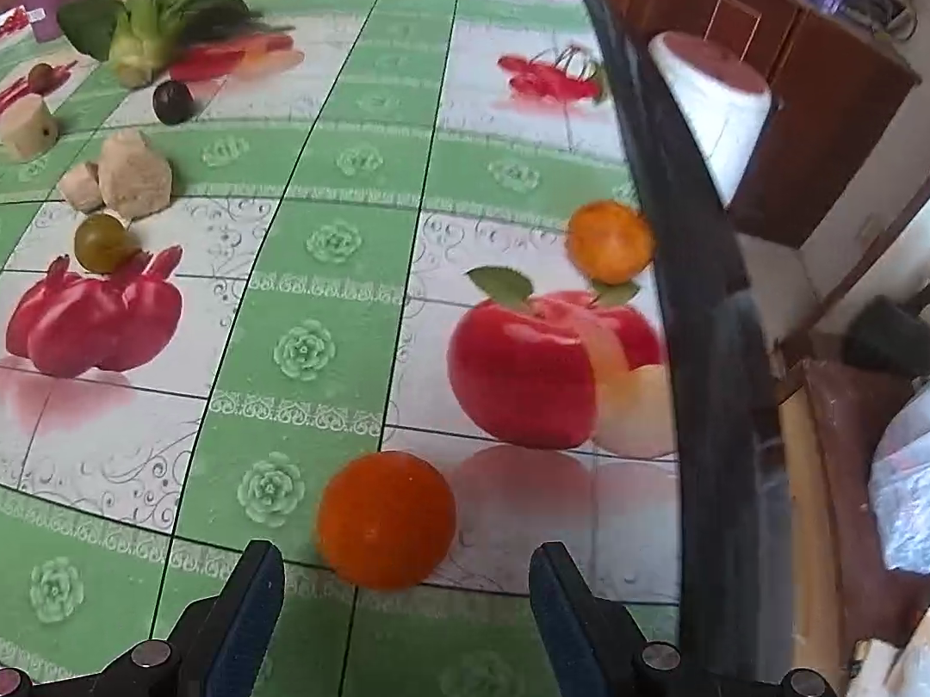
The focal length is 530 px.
Input: I'd like to know the width of the orange.
Output: Roughly 36mm.
Input: Looking at this photo, what's the depth of the orange?
Output: 123mm.
